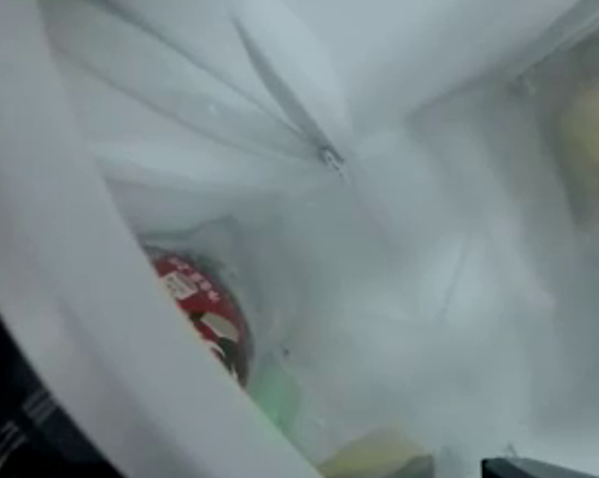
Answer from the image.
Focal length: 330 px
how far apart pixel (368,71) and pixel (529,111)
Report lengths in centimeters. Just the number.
23
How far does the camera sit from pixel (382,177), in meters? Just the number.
0.32
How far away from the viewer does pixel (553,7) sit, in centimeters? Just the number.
14
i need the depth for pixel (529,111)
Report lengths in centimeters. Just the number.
28
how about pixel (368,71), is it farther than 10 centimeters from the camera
yes
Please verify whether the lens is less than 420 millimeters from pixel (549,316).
yes
